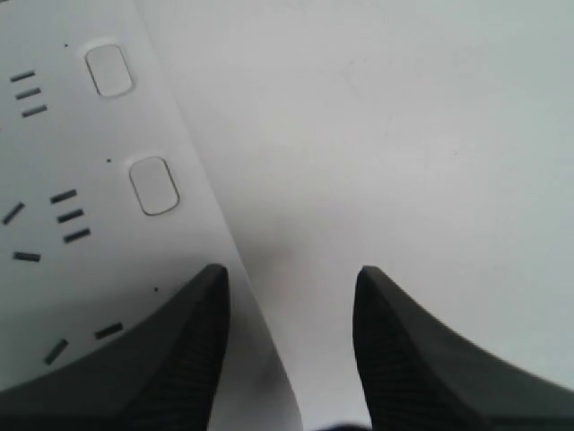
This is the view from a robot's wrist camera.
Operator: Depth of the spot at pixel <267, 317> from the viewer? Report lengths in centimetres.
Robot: 15.5cm.
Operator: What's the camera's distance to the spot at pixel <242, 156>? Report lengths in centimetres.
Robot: 16.9cm.
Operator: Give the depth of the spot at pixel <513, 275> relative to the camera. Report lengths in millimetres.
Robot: 171mm.
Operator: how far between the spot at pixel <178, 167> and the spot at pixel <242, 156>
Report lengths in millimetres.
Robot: 37mm.
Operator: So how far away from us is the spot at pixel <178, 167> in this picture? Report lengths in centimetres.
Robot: 13.7cm.
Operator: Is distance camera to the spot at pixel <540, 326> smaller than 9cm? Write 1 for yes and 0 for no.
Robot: 0
